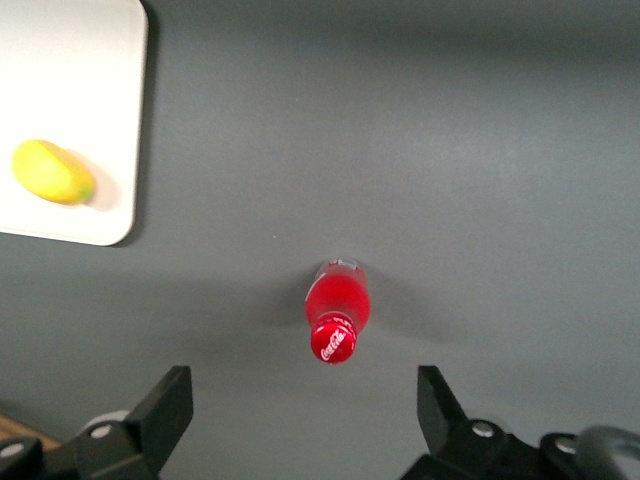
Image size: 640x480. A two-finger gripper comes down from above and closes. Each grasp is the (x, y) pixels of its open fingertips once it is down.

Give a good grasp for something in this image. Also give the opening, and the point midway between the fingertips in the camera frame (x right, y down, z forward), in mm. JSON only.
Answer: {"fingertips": [[43, 205], [81, 142]], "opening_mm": 80, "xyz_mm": [-277, -70, 403]}

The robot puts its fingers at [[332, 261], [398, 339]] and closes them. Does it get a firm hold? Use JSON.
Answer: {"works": false, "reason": "slips"}

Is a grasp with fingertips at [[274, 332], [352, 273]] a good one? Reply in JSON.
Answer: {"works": false, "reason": "slips"}

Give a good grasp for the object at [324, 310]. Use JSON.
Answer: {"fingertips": [[298, 313], [372, 319]]}

